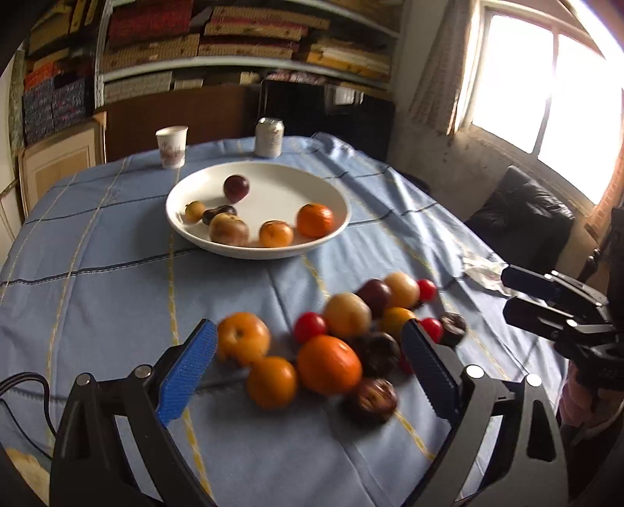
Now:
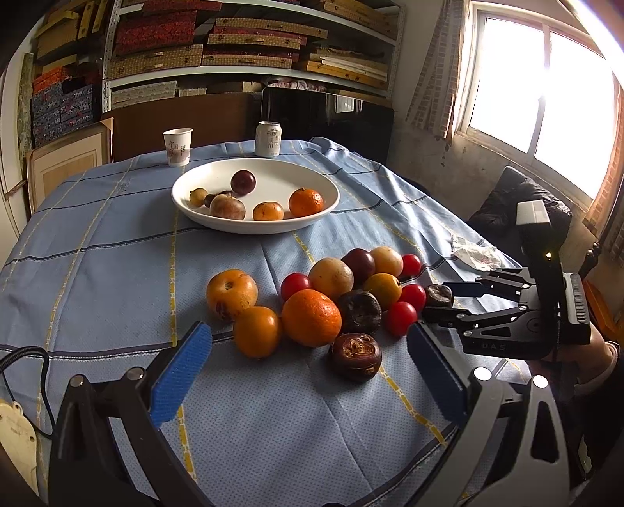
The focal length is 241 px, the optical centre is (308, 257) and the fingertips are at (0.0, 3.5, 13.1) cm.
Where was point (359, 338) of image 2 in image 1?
[376, 385]
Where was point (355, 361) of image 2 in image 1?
[373, 410]
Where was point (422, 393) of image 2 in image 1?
[434, 432]
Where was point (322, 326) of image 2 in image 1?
[340, 378]
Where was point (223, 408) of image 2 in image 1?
[242, 460]
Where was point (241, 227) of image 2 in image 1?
[245, 253]
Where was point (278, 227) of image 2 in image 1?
[286, 253]
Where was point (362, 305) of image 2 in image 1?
[380, 348]
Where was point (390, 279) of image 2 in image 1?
[407, 314]
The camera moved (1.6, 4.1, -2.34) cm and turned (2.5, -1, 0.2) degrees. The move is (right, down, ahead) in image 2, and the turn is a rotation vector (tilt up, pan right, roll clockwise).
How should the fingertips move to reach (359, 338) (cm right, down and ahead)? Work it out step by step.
Same point in image 1: (376, 385)
Lens distortion: too large to triangulate
Depth by eye ≈ 17.7 cm
Right of the camera ≈ 4.0 cm
Down from the camera ≈ 6.3 cm
Offset = (right, down, depth) - fingertips = (4.0, 6.3, 17.7) - (0.0, 3.5, 13.1) = (4.0, 2.8, 4.6) cm
Is that point where the fingertips would close? no
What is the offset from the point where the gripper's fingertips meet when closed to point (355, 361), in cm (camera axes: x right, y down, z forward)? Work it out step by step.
Same point in image 1: (373, 410)
Lens distortion: too large to triangulate
Depth by eye ≈ 15.9 cm
Right of the camera ≈ 3.4 cm
Down from the camera ≈ 7.5 cm
Offset = (right, down, depth) - fingertips = (3.4, 7.5, 15.9) - (0.0, 3.5, 13.1) = (3.4, 4.0, 2.8) cm
Is that point where the fingertips would close? no
